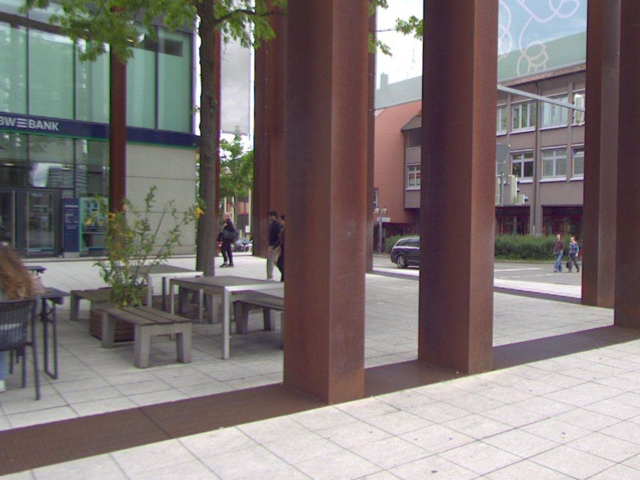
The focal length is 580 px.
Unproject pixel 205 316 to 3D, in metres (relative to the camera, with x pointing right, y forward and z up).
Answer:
(-1.75, 9.45, -1.16)

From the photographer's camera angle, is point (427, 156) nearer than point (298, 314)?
No

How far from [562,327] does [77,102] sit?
19364 mm

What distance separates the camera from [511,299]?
10898mm

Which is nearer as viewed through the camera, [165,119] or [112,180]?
[112,180]

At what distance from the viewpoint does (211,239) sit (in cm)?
1107

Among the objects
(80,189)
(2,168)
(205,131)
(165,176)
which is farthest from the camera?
(80,189)

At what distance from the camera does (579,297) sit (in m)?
11.0

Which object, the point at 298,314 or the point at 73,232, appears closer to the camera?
the point at 298,314

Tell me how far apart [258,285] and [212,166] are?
4947 mm

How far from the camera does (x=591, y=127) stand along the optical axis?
10.2 meters

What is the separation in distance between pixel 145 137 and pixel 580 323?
18.0 m

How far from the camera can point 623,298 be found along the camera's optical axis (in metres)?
8.10

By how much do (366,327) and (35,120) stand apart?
651 inches

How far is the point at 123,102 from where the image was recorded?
22230 mm

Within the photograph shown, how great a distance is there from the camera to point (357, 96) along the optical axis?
4659 millimetres

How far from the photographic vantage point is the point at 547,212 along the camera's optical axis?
135 feet

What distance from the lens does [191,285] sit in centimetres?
721

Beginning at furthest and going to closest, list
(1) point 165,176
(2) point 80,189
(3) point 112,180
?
(2) point 80,189
(1) point 165,176
(3) point 112,180

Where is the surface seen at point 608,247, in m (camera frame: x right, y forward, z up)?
(5.37, 10.15, -0.14)

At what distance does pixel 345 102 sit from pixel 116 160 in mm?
17005

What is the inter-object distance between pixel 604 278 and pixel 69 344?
8664mm

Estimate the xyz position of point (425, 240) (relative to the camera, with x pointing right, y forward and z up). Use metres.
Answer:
(1.13, 6.00, 0.00)
